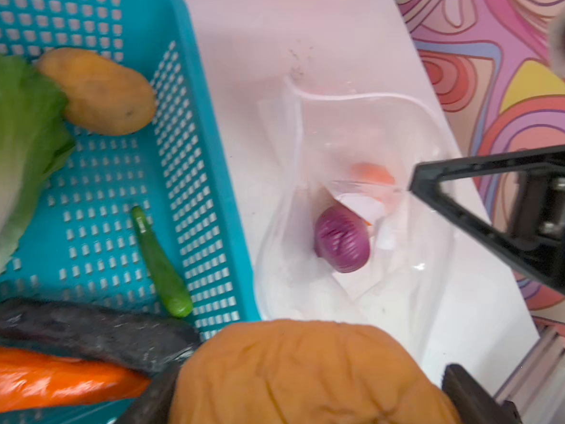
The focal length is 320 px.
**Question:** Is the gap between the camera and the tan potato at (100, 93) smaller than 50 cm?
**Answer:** Yes.

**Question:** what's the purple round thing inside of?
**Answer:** the clear container

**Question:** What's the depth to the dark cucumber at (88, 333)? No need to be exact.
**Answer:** Around 26 cm.

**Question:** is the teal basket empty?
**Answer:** no, it isn't

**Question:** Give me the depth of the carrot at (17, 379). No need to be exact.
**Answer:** Around 24 cm.

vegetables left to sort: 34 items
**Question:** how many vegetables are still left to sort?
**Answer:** there are 34 items left to sort.

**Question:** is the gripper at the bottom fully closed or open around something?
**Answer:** open around something

